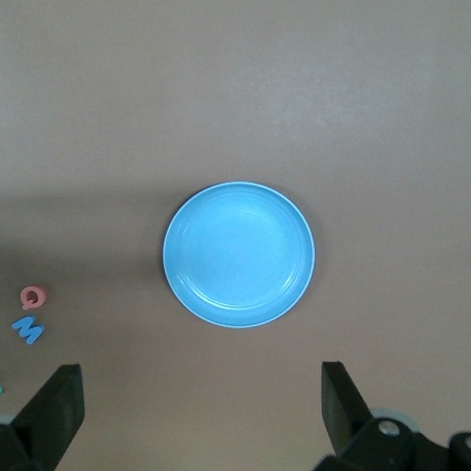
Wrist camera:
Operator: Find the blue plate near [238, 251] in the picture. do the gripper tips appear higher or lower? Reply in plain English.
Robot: In the picture, the gripper tips appear lower than the blue plate near [238, 251].
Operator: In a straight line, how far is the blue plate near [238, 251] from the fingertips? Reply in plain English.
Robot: Roughly 38.6 centimetres.
